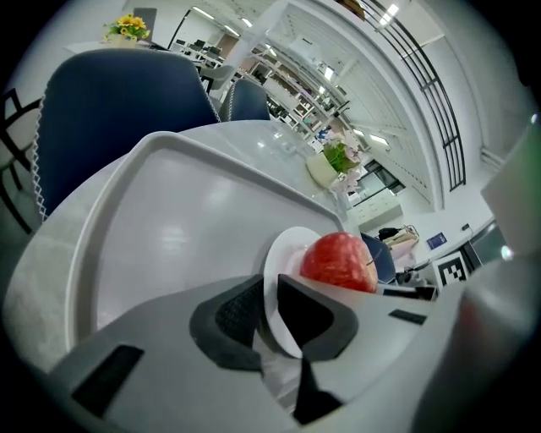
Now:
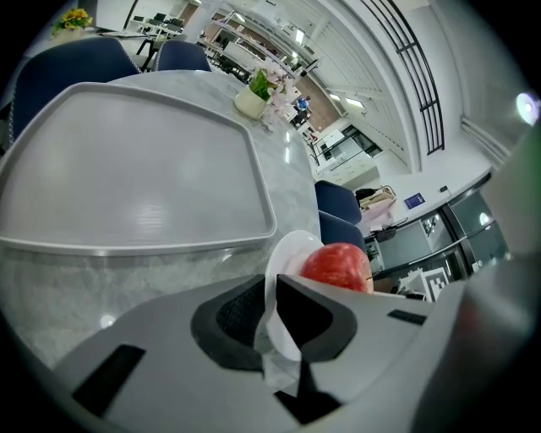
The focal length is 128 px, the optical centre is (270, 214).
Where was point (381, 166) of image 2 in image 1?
[404, 204]
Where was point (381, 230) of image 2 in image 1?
[403, 272]
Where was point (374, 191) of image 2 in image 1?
[397, 231]
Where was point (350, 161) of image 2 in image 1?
[373, 198]
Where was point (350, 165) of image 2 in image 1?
[373, 202]
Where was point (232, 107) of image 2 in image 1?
[308, 177]
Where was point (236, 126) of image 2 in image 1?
[330, 215]
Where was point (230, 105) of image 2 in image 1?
[306, 173]
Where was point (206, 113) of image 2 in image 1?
[315, 206]
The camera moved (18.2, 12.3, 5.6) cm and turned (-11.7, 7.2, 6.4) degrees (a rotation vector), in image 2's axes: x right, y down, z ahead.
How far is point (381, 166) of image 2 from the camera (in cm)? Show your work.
In image 1: (404, 204)
Lens distortion: too large to triangulate
Estimated depth ≈ 307.8 cm
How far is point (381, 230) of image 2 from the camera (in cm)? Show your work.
In image 1: (403, 272)
Lens distortion: too large to triangulate
Estimated depth ≈ 211.0 cm
